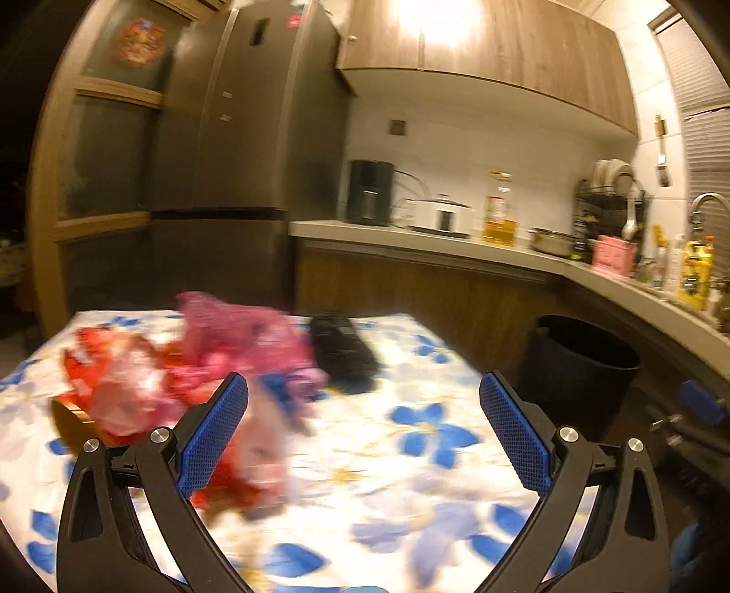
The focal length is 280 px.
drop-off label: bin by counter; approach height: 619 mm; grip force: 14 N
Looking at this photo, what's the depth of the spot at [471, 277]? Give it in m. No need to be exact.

Along the camera's viewing axis, the spot at [471, 277] is 0.91m out.

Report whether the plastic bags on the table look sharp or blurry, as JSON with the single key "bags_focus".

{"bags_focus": "blurry"}

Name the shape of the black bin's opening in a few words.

round

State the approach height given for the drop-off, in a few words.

619 mm

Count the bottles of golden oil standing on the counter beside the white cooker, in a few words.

one bottle

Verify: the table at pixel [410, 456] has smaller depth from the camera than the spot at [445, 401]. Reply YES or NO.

YES

